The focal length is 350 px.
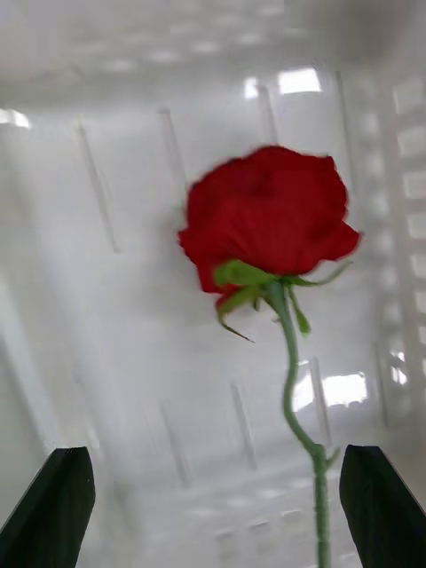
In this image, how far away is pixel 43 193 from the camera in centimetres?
20.2

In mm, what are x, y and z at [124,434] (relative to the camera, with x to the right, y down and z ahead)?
(-57, 102, 237)

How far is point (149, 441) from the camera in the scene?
0.24 m

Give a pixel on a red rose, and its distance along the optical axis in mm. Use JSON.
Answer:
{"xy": [266, 214], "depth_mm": 150}

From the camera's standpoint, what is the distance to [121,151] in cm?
20.4

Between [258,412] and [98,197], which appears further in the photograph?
[258,412]

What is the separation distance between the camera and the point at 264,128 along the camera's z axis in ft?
0.69

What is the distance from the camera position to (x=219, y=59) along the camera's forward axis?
20.1 cm

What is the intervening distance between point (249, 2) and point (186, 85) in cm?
5.1

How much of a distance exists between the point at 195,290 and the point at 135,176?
3.11 inches

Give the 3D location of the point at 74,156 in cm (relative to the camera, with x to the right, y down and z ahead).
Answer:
(-7.8, -7.5, 20.2)

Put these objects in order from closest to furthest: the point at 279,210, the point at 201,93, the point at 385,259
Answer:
the point at 279,210
the point at 201,93
the point at 385,259

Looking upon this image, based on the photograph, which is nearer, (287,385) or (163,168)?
(163,168)

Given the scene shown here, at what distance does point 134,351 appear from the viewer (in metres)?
0.23

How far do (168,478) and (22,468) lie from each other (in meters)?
0.10

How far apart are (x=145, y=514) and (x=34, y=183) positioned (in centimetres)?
23.8

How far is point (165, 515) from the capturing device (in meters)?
0.25

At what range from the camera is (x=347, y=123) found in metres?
0.21
